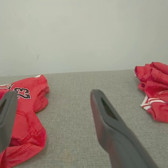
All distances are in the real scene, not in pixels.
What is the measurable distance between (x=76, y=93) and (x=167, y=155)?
0.642ft

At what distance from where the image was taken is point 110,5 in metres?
0.58

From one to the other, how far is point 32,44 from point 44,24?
0.08 metres

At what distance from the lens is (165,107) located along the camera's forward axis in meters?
0.30

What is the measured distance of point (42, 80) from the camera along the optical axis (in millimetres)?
417

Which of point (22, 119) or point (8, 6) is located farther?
point (8, 6)

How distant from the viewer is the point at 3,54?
0.63 metres

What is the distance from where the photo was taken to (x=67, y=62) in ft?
2.14

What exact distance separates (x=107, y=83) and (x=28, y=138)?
0.23m

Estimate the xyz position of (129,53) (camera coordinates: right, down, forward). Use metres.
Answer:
(0.150, -0.103, 0.646)

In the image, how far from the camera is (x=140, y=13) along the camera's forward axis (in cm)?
59.7

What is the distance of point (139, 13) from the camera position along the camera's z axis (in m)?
0.60

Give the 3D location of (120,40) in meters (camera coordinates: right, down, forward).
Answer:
(0.118, -0.143, 0.628)

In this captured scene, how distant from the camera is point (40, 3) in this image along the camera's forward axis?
570mm

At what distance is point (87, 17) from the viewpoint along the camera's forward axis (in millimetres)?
593

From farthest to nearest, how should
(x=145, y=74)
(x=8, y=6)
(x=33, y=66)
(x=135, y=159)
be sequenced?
1. (x=33, y=66)
2. (x=8, y=6)
3. (x=145, y=74)
4. (x=135, y=159)

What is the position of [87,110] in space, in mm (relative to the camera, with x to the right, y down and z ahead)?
(6, 45, 322)

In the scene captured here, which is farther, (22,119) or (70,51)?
(70,51)

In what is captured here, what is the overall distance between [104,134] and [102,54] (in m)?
0.57

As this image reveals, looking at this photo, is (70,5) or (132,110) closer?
(132,110)

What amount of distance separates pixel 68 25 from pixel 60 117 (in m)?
0.39

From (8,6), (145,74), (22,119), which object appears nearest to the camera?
(22,119)

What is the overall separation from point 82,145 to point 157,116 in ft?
0.41
